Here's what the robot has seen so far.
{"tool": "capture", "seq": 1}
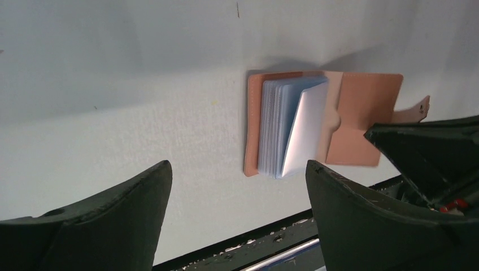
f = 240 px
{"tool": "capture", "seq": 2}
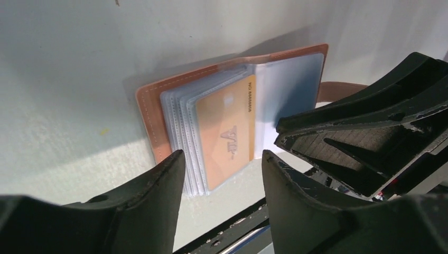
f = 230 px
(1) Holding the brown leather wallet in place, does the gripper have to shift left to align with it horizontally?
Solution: no
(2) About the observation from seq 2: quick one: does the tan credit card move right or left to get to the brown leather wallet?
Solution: right
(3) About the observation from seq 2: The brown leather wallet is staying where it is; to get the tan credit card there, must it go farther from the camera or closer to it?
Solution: farther
